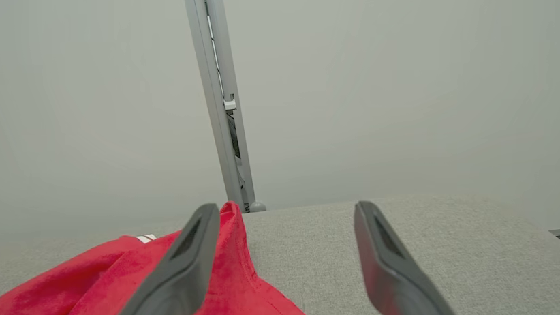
### Measure the spot at pixel (x=198, y=65) to the spot at pixel (x=413, y=298), straight line. Give it in cm.
The actual distance between the spot at pixel (x=198, y=65) and the spot at pixel (x=413, y=298) is close to 69.3 cm.

### Measure the spot at pixel (x=17, y=125) to the spot at pixel (x=402, y=205), straight line. Give it in cm.
The actual distance between the spot at pixel (x=17, y=125) and the spot at pixel (x=402, y=205) is close to 80.0 cm.

### Measure the spot at pixel (x=80, y=2) to the spot at pixel (x=347, y=179), straight line. Give it in cm.
The actual distance between the spot at pixel (x=80, y=2) and the spot at pixel (x=347, y=179) is close to 65.8 cm.

### How far back from the lens is the spot at pixel (x=17, y=125) in cm?
The depth of the spot at pixel (x=17, y=125) is 73.0 cm.

### Need the closer of the spot at pixel (x=402, y=205) and the spot at pixel (x=198, y=65) to the camera.
Between the spot at pixel (x=402, y=205) and the spot at pixel (x=198, y=65), the one closer to the camera is the spot at pixel (x=402, y=205).

### Is the spot at pixel (x=347, y=179) more in the foreground than the spot at pixel (x=413, y=298)? (Y/N)
N

### Determine whether the spot at pixel (x=391, y=84) is positioned at a distance of less than 30 cm from the camera. (Y/N)
N

### depth from camera for the spot at pixel (x=80, y=2)
Give it in cm.
The estimated depth of the spot at pixel (x=80, y=2) from the camera is 65.6 cm.

